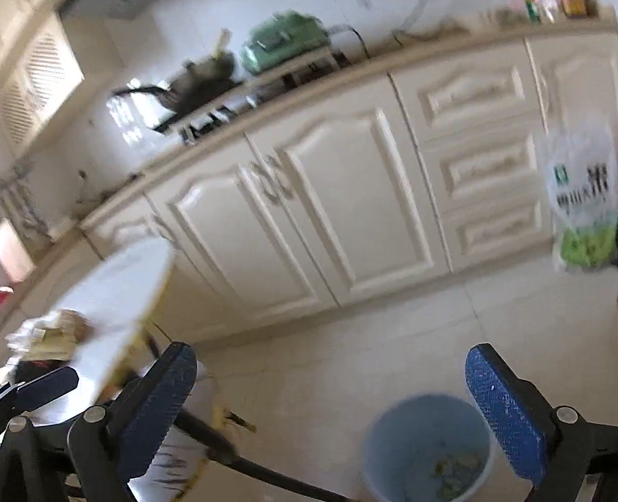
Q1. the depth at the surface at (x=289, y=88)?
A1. Roughly 0.871 m

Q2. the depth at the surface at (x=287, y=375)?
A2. Roughly 1.093 m

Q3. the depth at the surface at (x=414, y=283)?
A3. Roughly 1.054 m

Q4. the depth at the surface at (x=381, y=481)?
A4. Roughly 0.500 m

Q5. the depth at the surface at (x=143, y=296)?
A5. Roughly 0.349 m

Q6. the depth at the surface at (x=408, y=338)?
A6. Roughly 0.993 m

